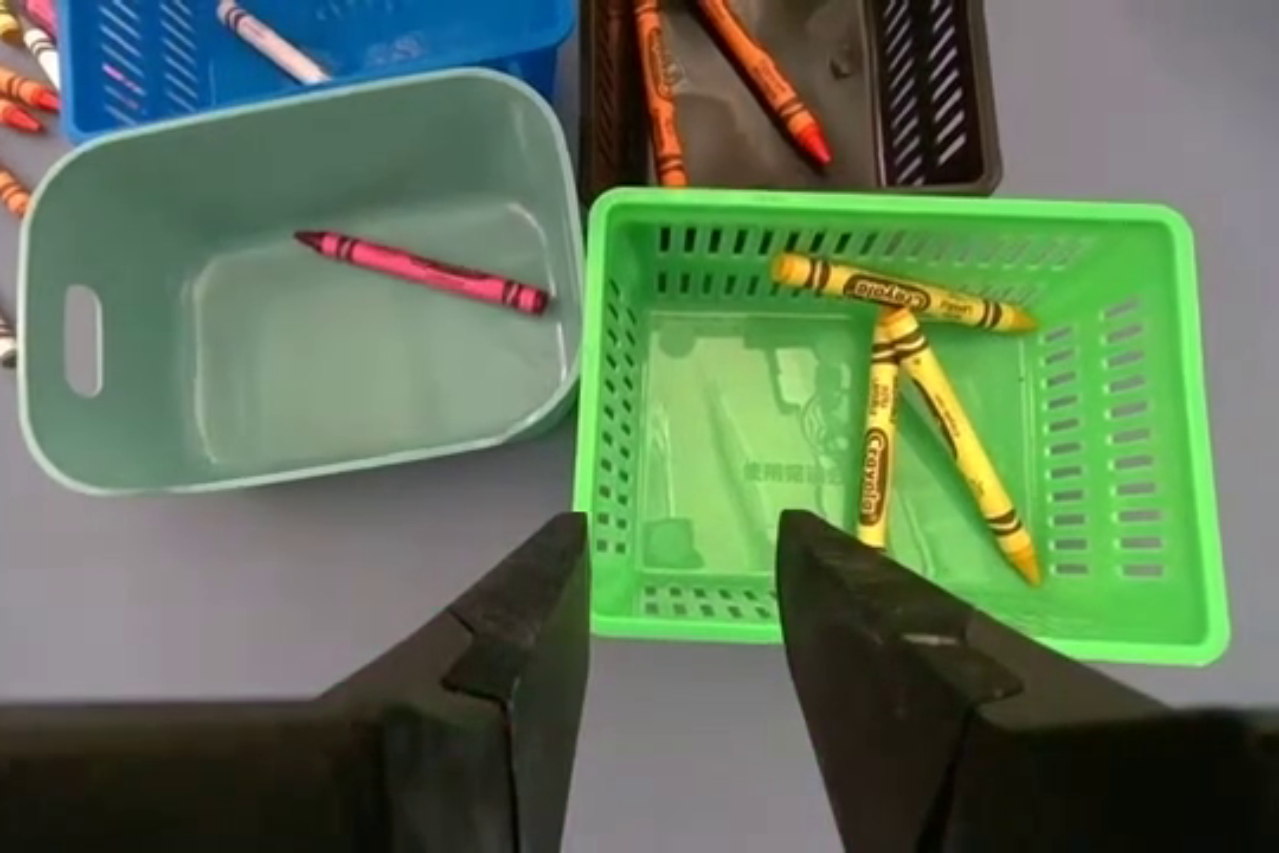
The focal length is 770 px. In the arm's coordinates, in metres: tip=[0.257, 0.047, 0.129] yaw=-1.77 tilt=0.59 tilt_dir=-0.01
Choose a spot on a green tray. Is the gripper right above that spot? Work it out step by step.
Green tray: pixel (723, 356)
Where the gripper would land: (697, 577)
Offset right in the picture ≈ 0.009 m
Offset up in the picture ≈ 0.070 m
Picture right, in the arm's axes = (cos(yaw), sin(yaw)) = (cos(-1.77), sin(-1.77)) = (-0.198, -0.980)
Picture up, in the arm's axes = (-sin(yaw), cos(yaw)) = (0.980, -0.198)
Move = offset right × picture right + offset up × picture up = 0.009 × (-0.198, -0.980) + 0.070 × (0.980, -0.198) = (0.067, -0.023) m
Target = tip + move = (0.257, 0.047) + (0.067, -0.023) = (0.324, 0.024) m
Length of the move = √(0.067² + (-0.023)²) = 0.071 m
Lined up (within 0.02 m)? 0.071 ≥ 0.02, so no
